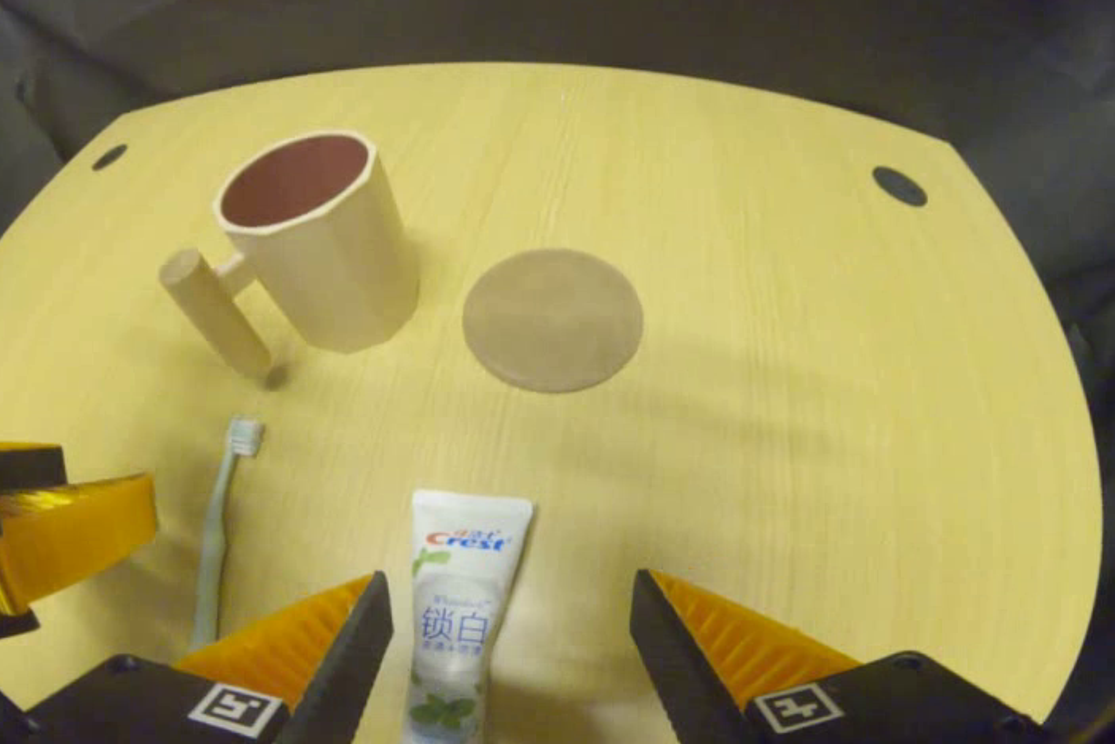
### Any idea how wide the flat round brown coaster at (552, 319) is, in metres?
0.088 m

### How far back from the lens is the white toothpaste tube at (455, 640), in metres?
0.155 m

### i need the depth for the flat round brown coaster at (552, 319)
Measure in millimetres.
240 mm

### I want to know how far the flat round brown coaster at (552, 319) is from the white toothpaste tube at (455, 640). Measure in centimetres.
16.4 cm

